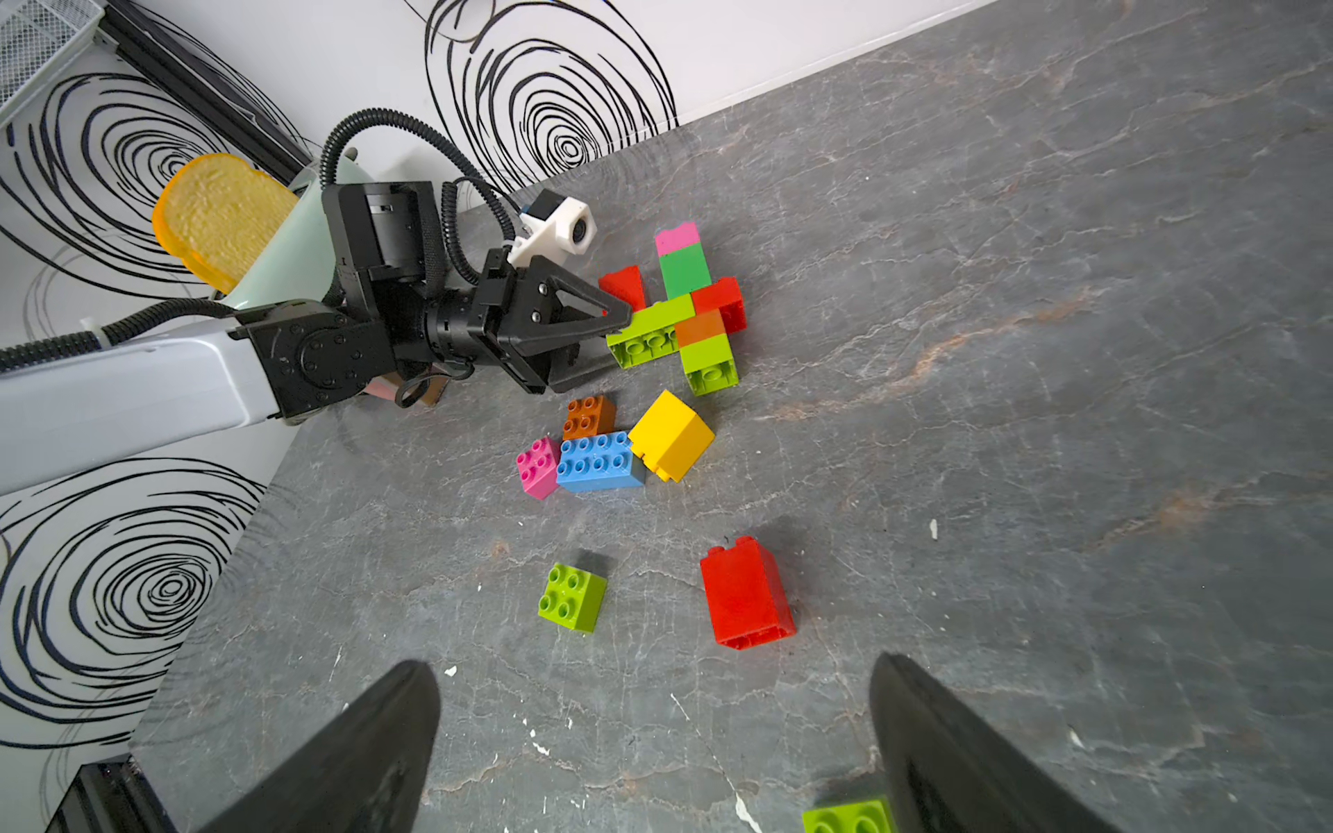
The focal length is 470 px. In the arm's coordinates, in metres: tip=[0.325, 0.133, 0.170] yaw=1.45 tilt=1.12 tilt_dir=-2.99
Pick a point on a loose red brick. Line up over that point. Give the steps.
Loose red brick: pixel (747, 592)
Spot straight below the gripper: (827, 717)
Gap right in the image ≈ -0.022 m
Gap up in the image ≈ 0.047 m
Image right, in the arm's axes = (cos(yaw), sin(yaw)) = (cos(1.45), sin(1.45)) = (0.121, 0.993)
Image up, in the arm's axes = (-sin(yaw), cos(yaw)) = (-0.993, 0.121)
Move = gap right * image right + gap up * image up = -0.022 * (0.121, 0.993) + 0.047 * (-0.993, 0.121) = (-0.049, -0.016) m
Goal = tip + move = (0.325, 0.133) + (-0.049, -0.016) = (0.276, 0.117) m
Distance to move = sqrt((-0.049)^2 + (-0.016)^2) = 0.052 m
Lined up before moving (within 0.02 m)? 0.052 >= 0.02, so no
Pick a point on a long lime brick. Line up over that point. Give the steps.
Long lime brick: pixel (646, 335)
Spot straight below the gripper: (827, 717)
Gap right in the image ≈ -0.075 m
Gap up in the image ≈ 0.216 m
Image right, in the arm's axes = (cos(yaw), sin(yaw)) = (cos(1.45), sin(1.45)) = (0.121, 0.993)
Image up, in the arm's axes = (-sin(yaw), cos(yaw)) = (-0.993, 0.121)
Move = gap right * image right + gap up * image up = -0.075 * (0.121, 0.993) + 0.216 * (-0.993, 0.121) = (-0.224, -0.048) m
Goal = tip + move = (0.325, 0.133) + (-0.224, -0.048) = (0.101, 0.085) m
Distance to move = sqrt((-0.224)^2 + (-0.048)^2) = 0.229 m
Lined up before moving (within 0.02 m)? 0.229 >= 0.02, so no
